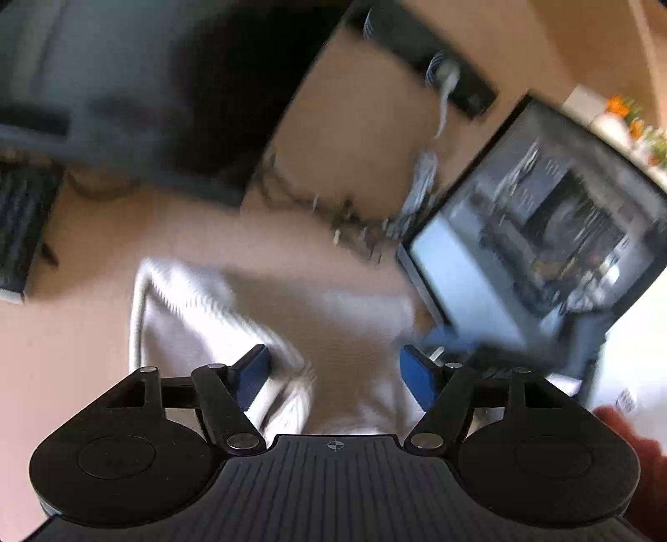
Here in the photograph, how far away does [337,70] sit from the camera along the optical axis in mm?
400

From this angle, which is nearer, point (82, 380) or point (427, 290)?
point (82, 380)

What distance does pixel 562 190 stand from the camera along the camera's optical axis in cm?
36.8

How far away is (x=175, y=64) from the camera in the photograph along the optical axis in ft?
0.586

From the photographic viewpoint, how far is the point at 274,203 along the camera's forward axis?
49.3 centimetres

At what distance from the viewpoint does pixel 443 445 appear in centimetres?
5.8

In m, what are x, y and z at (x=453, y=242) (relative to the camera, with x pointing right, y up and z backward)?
(0.211, 0.059, -0.526)

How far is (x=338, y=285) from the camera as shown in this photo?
17.39 inches

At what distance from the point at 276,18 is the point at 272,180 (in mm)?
324

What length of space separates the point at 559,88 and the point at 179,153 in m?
0.797

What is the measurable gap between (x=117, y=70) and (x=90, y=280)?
0.184 m

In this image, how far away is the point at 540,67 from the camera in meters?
0.443

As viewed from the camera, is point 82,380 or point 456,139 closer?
point 82,380

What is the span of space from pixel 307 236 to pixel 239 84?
0.958 feet

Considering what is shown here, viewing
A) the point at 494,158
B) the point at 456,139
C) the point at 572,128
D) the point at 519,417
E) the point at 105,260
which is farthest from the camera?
the point at 456,139

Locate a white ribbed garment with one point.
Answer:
(200,321)

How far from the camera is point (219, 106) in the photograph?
0.214 metres

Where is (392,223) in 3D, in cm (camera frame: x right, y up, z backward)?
(11.7, 10.7, -62.8)
